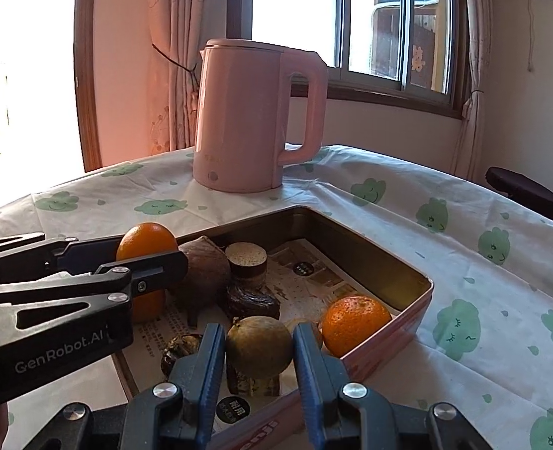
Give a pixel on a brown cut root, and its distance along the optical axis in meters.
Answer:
(205,266), 0.197 meters

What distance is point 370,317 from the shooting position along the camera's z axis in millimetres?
168

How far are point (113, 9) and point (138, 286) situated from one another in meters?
1.065

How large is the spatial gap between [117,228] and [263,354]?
11.17 inches

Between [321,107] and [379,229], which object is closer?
[379,229]

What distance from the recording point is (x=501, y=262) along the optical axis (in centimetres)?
30.0

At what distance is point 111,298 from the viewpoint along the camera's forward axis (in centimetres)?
9.2

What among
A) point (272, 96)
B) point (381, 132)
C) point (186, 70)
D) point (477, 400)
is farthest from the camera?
point (381, 132)

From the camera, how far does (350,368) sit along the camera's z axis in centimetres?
13.9

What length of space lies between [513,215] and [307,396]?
388mm

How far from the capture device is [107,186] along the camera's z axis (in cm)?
38.3

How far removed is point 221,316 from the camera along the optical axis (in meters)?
0.210

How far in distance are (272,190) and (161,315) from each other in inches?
10.81

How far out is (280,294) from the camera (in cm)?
23.9

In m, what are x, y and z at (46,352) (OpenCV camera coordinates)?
(-0.065, 0.034, 0.062)

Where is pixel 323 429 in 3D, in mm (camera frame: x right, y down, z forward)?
(13, 50, 62)

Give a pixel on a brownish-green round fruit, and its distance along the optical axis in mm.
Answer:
(258, 346), 105 mm

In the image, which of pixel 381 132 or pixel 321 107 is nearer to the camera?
pixel 321 107

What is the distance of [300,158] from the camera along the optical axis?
0.420m
